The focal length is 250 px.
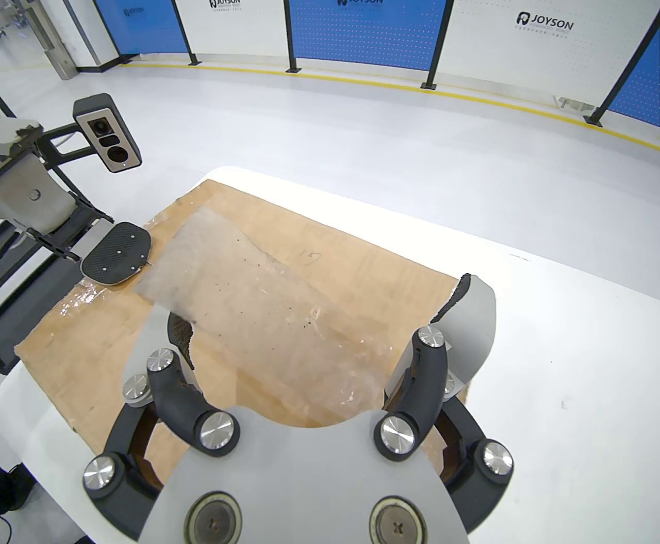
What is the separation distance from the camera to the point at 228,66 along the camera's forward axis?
2872 millimetres

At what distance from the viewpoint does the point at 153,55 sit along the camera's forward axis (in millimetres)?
3326

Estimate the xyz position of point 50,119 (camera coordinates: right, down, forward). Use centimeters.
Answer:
(-281.2, -158.1, 242.4)

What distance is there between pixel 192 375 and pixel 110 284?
0.596ft

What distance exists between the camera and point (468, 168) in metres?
1.605

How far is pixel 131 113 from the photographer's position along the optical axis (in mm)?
2313

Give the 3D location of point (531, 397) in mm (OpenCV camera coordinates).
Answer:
(272, 163, 283)

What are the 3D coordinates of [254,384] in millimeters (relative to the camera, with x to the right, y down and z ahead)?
(-41, 79, 167)

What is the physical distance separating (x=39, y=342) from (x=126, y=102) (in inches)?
133.48

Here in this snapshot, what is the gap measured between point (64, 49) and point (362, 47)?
4.158m

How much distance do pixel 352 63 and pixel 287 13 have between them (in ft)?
2.639

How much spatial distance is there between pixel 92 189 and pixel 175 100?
135.3 centimetres

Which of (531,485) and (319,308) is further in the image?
(531,485)

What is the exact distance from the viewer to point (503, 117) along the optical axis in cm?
197.1

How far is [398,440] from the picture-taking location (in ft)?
0.175

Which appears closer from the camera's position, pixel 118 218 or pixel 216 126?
pixel 118 218

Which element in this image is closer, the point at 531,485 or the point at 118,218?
the point at 531,485

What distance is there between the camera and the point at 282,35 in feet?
8.133

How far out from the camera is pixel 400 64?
2273 millimetres

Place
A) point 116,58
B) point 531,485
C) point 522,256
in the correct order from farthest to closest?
1. point 116,58
2. point 522,256
3. point 531,485

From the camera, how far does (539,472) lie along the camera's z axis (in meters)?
0.240

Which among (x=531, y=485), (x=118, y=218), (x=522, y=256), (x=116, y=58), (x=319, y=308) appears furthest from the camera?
(x=116, y=58)

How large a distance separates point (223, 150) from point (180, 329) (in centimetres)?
204.7
